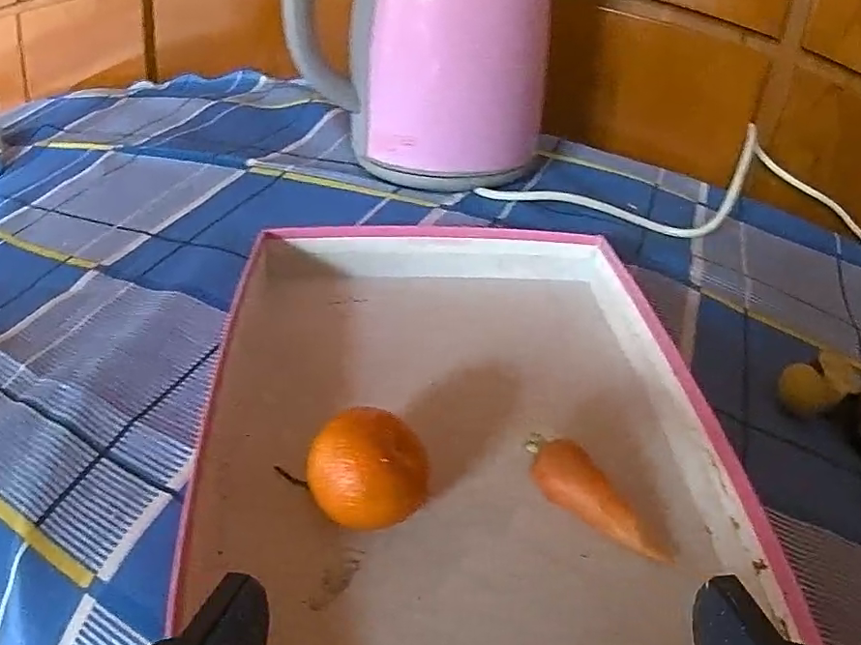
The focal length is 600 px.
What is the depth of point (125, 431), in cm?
21.7
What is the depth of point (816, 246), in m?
0.441
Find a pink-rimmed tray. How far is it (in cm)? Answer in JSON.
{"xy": [686, 378], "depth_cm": 24.0}
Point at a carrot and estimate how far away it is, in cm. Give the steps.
Pixel: (596, 499)
Endpoints: (536, 441), (638, 554)
Apparent size = √((638 − 536)² + (554 − 441)²) = 152 px
Real size ≈ 5.6 cm
Depth = focal length × real size ÷ apparent size = 600 × 5.6 ÷ 152 = 22.1 cm
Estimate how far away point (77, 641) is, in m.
0.155
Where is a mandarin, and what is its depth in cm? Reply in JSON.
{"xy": [368, 465], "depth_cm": 17.8}
